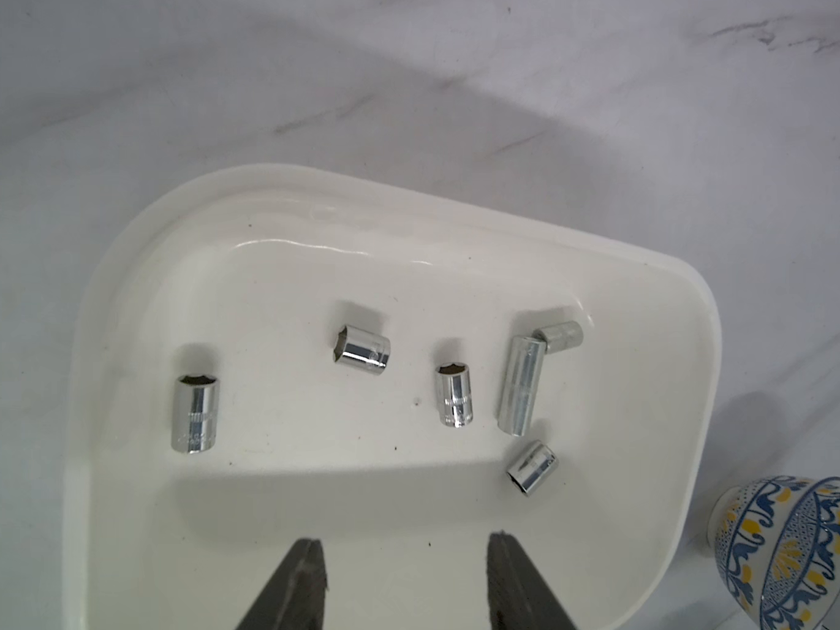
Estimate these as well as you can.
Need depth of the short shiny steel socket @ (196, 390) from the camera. 6.0 inches
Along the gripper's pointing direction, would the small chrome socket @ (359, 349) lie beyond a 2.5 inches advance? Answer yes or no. Yes
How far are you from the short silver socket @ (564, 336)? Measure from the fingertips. 6.3 inches
